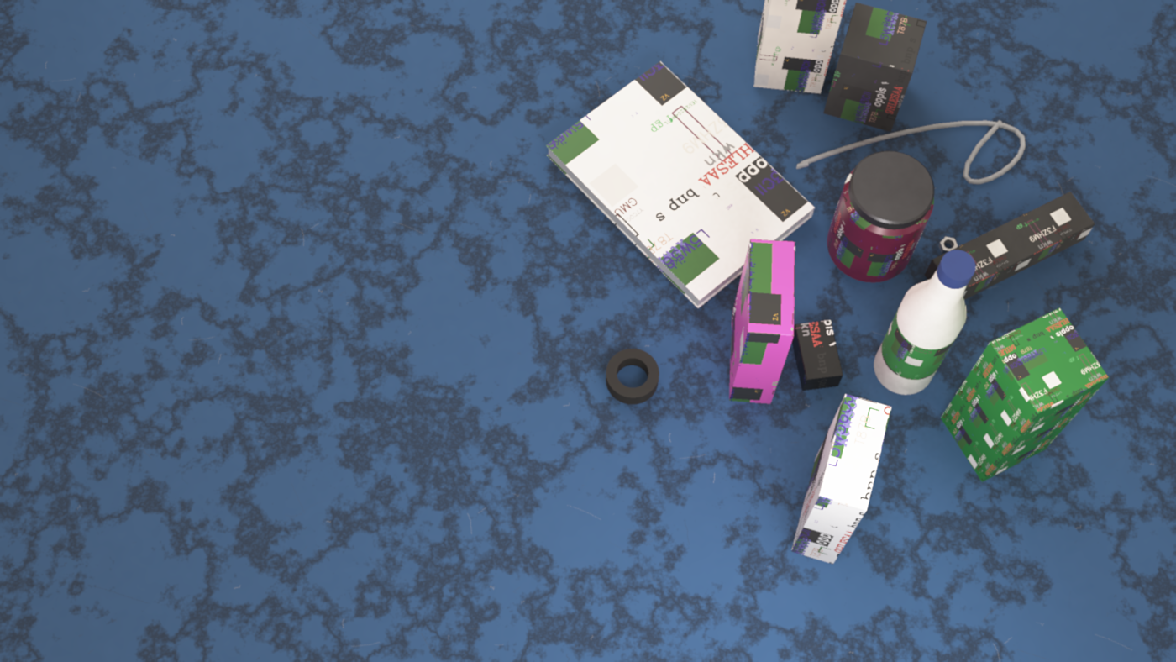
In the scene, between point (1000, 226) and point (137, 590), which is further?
point (1000, 226)

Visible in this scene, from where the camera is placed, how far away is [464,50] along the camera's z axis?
163.3 cm

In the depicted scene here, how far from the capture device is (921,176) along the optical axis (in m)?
1.42

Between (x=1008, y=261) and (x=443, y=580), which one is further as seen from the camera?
(x=1008, y=261)

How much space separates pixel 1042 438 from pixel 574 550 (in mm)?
456

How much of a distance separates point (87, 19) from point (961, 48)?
3.226ft

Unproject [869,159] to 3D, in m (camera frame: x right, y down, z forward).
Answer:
(0.276, -0.168, 1.431)

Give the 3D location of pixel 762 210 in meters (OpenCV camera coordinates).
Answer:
(0.183, -0.126, 1.530)

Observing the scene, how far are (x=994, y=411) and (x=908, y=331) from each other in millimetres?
106

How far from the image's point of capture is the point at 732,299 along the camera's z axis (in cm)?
151.1

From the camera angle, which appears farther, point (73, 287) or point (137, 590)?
point (73, 287)

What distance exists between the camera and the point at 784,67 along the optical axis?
1576 mm

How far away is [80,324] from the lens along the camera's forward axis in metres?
1.49

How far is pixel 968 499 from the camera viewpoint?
142.5cm

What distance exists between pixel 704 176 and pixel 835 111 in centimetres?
17.1

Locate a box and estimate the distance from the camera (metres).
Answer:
[874, 66], 1.501 metres

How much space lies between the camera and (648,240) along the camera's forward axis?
151.5cm

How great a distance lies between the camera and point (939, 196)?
5.127 feet
